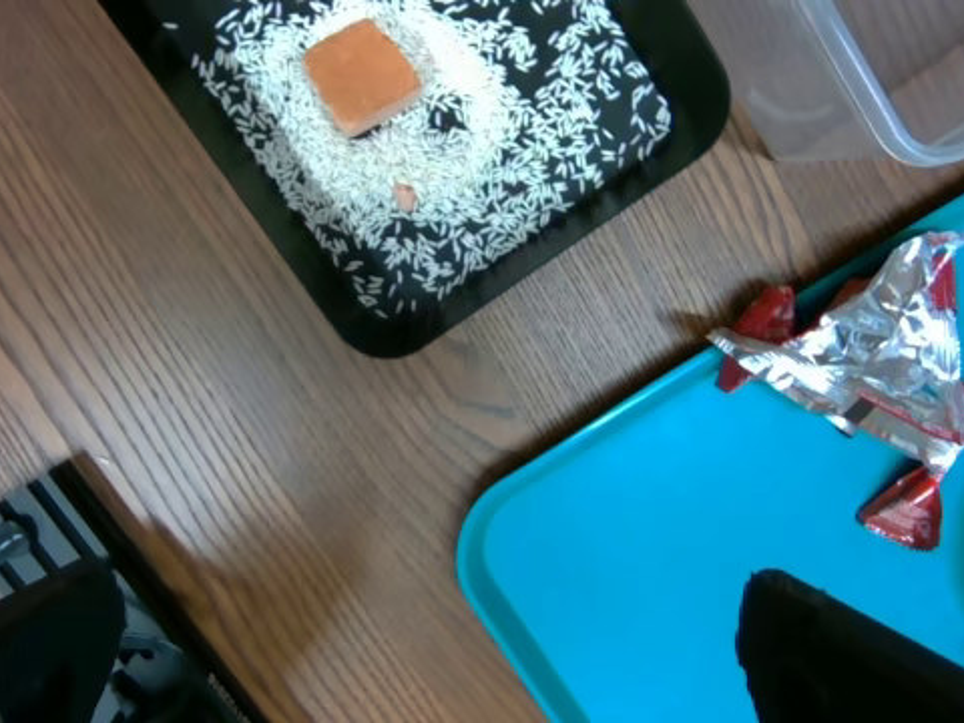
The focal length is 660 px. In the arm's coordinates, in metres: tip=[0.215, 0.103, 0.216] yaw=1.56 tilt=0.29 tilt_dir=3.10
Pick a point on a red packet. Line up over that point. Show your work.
Red packet: at (766, 322)
Spot straight below the gripper: (426, 354)
Offset right in the image ≈ 0.157 m
Offset up in the image ≈ 0.020 m
Image right, in the arm's axes = (cos(yaw), sin(yaw)) = (cos(1.56), sin(1.56)) = (0.011, 1.000)
Image up, in the arm's axes = (-sin(yaw), cos(yaw)) = (-1.000, 0.011)
Move = offset right · image right + offset up · image up = 0.157 · (0.011, 1.000) + 0.020 · (-1.000, 0.011) = (-0.018, 0.157) m
Goal = tip + move = (0.215, 0.103) + (-0.018, 0.157) = (0.197, 0.260) m
Distance to move = √((-0.018)² + 0.157²) = 0.158 m
Lined up before moving (within 0.02 m)? 0.158 ≥ 0.02, so no
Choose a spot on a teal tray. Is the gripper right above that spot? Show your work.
Teal tray: at (707, 489)
Spot straight below the gripper: (426, 354)
Offset right in the image ≈ 0.141 m
Offset up in the image ≈ -0.065 m
Image right, in the arm's axes = (cos(yaw), sin(yaw)) = (cos(1.56), sin(1.56)) = (0.011, 1.000)
Image up, in the arm's axes = (-sin(yaw), cos(yaw)) = (-1.000, 0.011)
Move = offset right · image right + offset up · image up = 0.141 · (0.011, 1.000) + (-0.065) · (-1.000, 0.011) = (0.067, 0.140) m
Goal = tip + move = (0.215, 0.103) + (0.067, 0.140) = (0.282, 0.243) m
Distance to move = √(0.067² + 0.140²) = 0.155 m
Lined up (within 0.02 m)? 0.155 ≥ 0.02, so no
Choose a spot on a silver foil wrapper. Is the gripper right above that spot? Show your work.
Silver foil wrapper: at (864, 370)
Spot straight below the gripper: (426, 354)
Offset right in the image ≈ 0.197 m
Offset up in the image ≈ -0.001 m
Image right, in the arm's axes = (cos(yaw), sin(yaw)) = (cos(1.56), sin(1.56)) = (0.011, 1.000)
Image up, in the arm's axes = (-sin(yaw), cos(yaw)) = (-1.000, 0.011)
Move = offset right · image right + offset up · image up = 0.197 · (0.011, 1.000) + (-0.001) · (-1.000, 0.011) = (0.003, 0.197) m
Goal = tip + move = (0.215, 0.103) + (0.003, 0.197) = (0.218, 0.300) m
Distance to move = √(0.003² + 0.197²) = 0.197 m
Lined up (within 0.02 m)? 0.197 ≥ 0.02, so no
